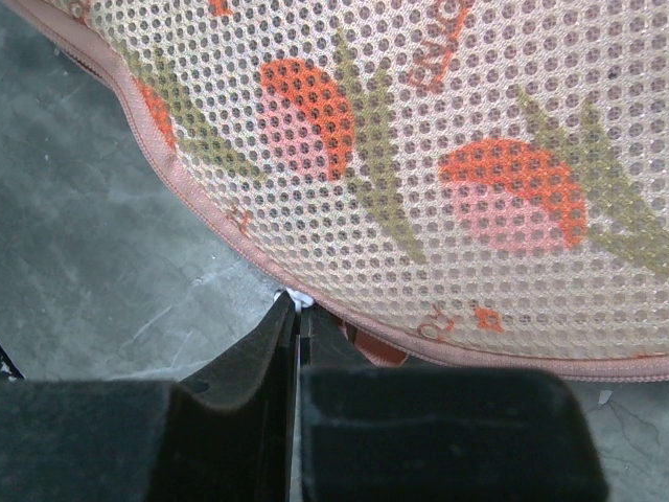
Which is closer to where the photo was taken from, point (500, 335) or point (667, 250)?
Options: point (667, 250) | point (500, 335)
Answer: point (667, 250)
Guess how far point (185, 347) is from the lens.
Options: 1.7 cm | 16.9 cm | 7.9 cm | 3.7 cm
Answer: 16.9 cm
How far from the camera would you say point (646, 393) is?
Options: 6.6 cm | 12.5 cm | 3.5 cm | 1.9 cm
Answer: 12.5 cm
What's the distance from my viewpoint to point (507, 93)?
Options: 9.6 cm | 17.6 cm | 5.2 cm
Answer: 9.6 cm
